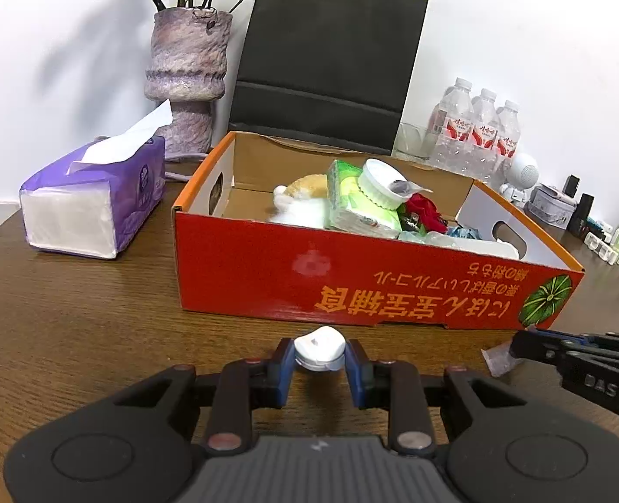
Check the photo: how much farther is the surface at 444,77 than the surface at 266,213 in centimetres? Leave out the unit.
19.0
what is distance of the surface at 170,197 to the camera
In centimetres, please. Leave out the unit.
34.4
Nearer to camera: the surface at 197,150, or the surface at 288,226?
surface at 288,226
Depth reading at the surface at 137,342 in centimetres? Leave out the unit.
16.9
